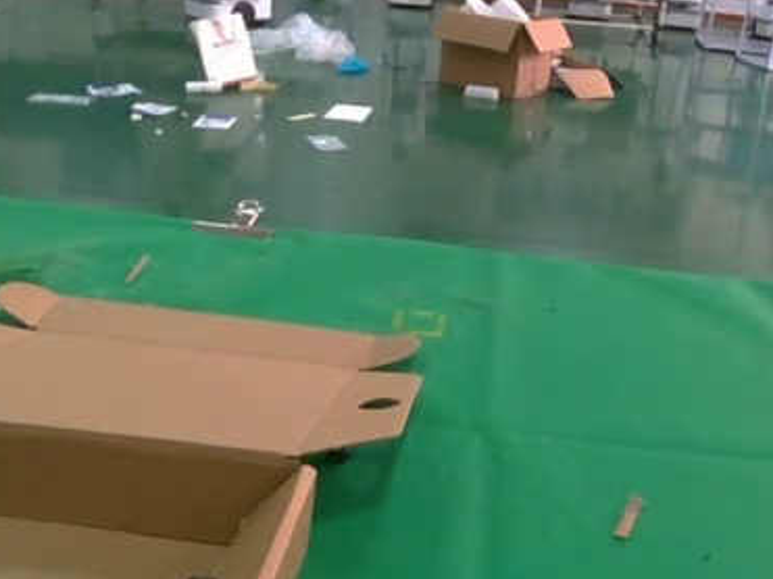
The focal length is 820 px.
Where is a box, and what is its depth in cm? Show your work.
Pixel: (503, 55)
Edges: (442, 49), (552, 60)
Span in pixels = sqrt((552 - 442)^2 + (60 - 49)^2) = 111 px
True span ≈ 56.7 cm
Depth = focal length * true span / span in pixels = 820 * 56.7 / 111 = 418.9 cm
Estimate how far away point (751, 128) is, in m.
4.295
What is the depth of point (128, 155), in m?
3.129
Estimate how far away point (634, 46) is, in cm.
560.2
